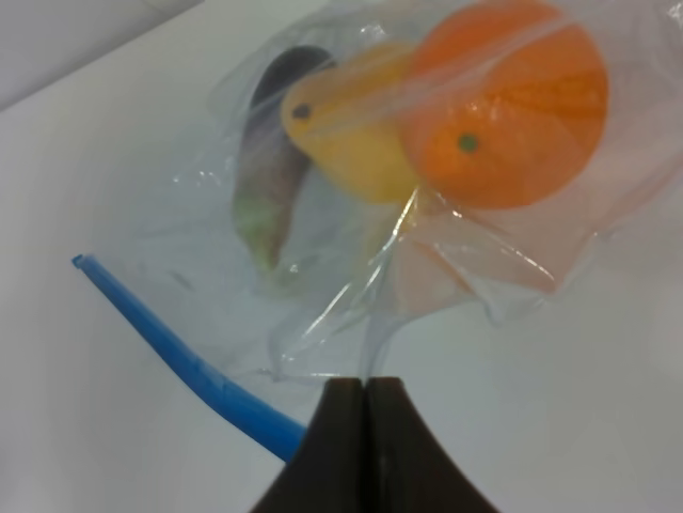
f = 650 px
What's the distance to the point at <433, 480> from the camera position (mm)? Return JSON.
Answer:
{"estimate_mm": 83}
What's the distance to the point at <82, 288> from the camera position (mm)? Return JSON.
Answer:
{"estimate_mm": 532}
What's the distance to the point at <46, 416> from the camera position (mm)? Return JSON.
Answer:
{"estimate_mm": 529}
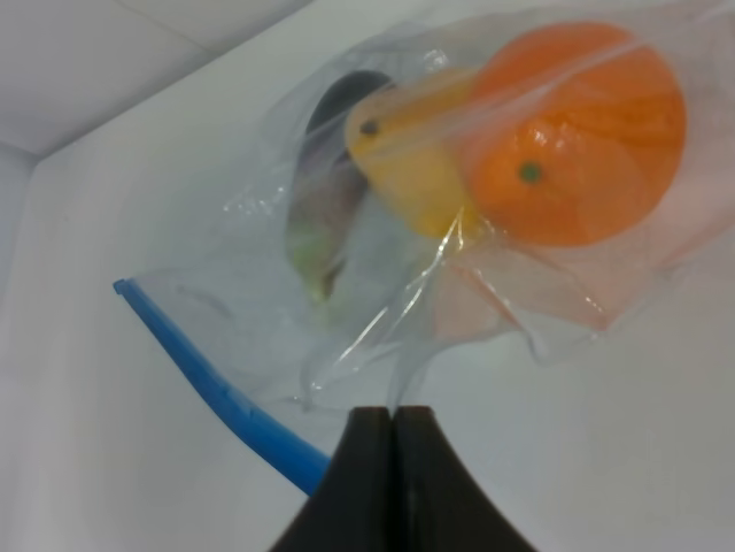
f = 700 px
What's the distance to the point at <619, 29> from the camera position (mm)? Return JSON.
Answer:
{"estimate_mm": 297}
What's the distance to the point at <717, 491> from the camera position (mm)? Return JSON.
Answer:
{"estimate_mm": 240}
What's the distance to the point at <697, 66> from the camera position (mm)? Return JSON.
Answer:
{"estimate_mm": 275}
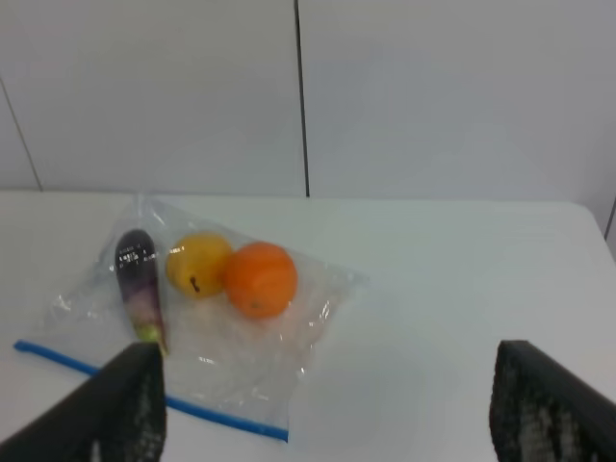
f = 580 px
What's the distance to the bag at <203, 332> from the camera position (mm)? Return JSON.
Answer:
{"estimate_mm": 600}
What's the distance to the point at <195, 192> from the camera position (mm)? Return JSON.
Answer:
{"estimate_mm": 806}
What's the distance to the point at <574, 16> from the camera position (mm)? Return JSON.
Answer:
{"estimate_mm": 600}
